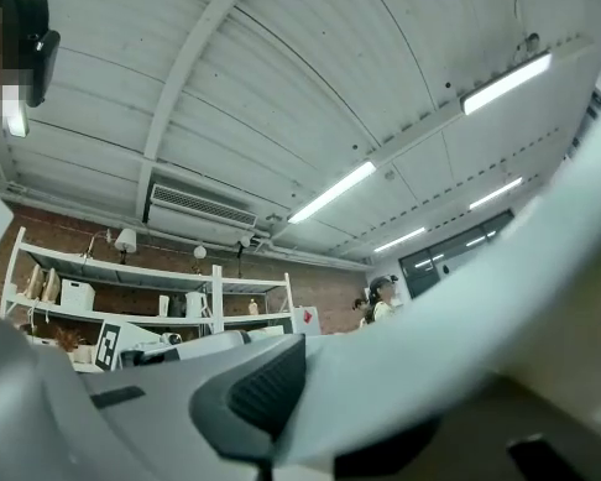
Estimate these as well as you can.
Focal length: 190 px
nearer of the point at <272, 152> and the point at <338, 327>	The point at <272, 152>.
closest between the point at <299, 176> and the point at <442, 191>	The point at <299, 176>.
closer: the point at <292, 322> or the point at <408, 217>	The point at <292, 322>.
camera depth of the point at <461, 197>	269 cm.
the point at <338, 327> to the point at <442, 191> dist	356 cm.
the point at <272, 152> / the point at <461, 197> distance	337 cm.
